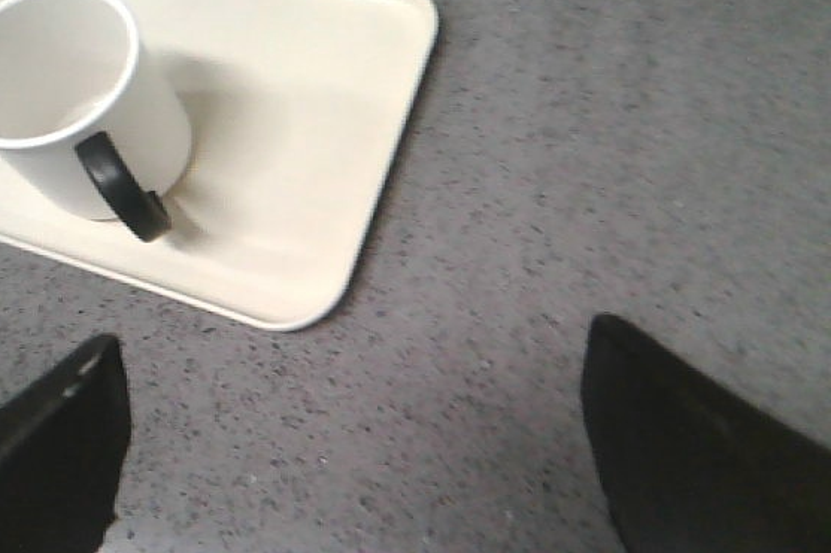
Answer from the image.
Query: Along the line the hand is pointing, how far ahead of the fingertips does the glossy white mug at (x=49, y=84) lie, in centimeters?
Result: Approx. 29 centimeters.
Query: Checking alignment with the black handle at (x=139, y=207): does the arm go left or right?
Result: Left, no doubt.
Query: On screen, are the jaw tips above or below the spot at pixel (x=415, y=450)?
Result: The jaw tips appear above the spot at pixel (x=415, y=450) in the image.
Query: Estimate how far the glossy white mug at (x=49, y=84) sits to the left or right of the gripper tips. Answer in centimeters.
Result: About 17 centimeters to the left.
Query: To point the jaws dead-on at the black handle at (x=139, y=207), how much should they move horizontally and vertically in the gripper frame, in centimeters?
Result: It's 10 centimeters to the left and 6 centimeters down in the gripper's frame.
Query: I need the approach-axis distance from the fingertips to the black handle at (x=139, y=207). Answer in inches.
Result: About 8 inches.
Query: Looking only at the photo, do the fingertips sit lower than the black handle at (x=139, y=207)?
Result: Yes.
